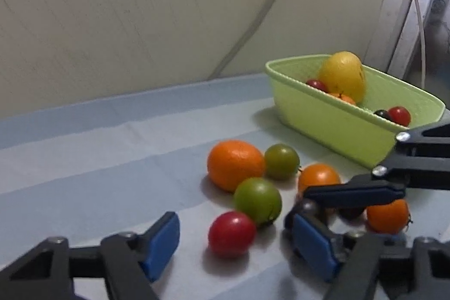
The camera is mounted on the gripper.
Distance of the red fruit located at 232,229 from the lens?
0.159 m

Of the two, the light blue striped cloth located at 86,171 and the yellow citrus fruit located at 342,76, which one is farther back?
the yellow citrus fruit

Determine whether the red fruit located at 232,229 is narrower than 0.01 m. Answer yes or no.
no

